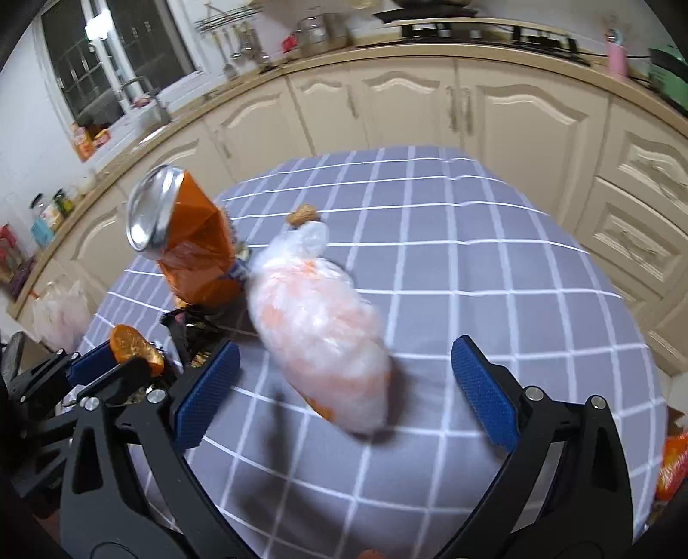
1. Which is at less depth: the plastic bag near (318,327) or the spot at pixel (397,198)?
The plastic bag near (318,327).
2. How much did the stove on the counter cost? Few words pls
Can't tell from the photo.
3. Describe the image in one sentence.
A black gripper with blue pads reaches over a grey checked tablecloth holding a crumpled orange can, a white plastic bundle and some scraps, with cream kitchen cabinets behind.
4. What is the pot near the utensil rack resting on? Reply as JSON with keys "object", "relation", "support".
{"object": "pot", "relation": "on", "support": "countertop"}
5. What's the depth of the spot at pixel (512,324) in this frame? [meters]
0.117 m.
